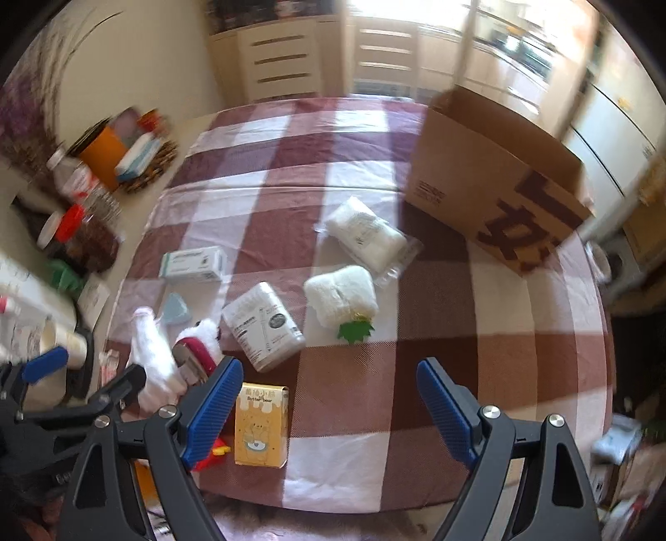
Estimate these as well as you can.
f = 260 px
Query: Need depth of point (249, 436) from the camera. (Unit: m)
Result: About 0.205 meters
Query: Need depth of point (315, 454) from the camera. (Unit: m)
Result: About 0.232 meters
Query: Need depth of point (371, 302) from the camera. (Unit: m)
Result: About 0.268 meters
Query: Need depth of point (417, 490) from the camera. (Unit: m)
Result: About 0.205 meters
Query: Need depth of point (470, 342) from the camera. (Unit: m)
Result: About 0.271 meters
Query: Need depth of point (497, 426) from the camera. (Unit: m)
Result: About 0.063 meters
